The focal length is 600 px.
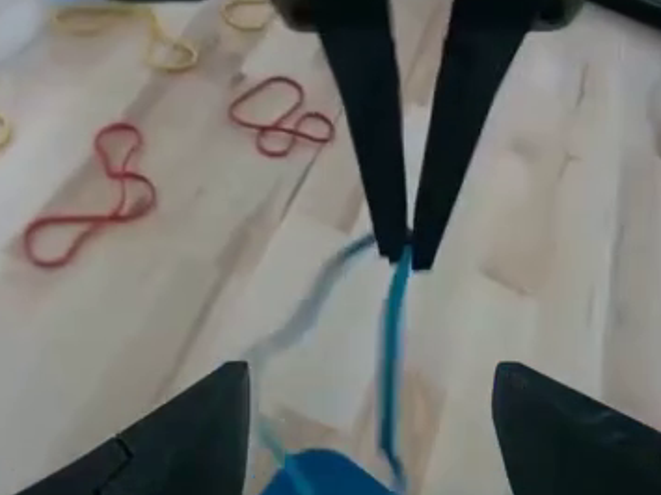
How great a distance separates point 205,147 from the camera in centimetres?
41.7

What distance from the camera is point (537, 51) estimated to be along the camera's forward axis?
57.8 centimetres

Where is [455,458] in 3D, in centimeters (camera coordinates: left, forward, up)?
(-6.6, 31.7, -11.3)

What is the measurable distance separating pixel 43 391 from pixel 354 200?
8.92 inches

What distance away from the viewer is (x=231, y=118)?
44.0cm

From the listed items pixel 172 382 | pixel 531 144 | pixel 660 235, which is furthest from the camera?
pixel 531 144

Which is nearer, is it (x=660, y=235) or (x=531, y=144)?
(x=660, y=235)

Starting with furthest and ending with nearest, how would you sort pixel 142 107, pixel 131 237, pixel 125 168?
pixel 142 107
pixel 125 168
pixel 131 237

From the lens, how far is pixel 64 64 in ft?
1.434

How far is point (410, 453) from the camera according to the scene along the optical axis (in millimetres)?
314

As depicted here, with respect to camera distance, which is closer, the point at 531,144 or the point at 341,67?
the point at 341,67

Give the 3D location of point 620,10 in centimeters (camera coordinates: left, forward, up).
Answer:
(-31.0, 66.1, 25.3)

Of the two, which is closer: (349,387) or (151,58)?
(349,387)

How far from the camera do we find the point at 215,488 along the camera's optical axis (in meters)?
0.080

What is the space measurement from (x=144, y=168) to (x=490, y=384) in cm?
25.6

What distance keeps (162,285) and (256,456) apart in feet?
0.369

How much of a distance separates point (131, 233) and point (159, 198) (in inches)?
1.30

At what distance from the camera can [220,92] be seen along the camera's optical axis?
0.454 metres

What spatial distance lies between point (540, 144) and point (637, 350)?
0.615ft

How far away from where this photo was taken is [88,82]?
0.430 m

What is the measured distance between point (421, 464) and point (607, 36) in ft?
1.666

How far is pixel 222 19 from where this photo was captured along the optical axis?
507 millimetres

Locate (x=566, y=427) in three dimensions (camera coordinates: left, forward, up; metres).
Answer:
(-0.032, 0.080, -0.024)
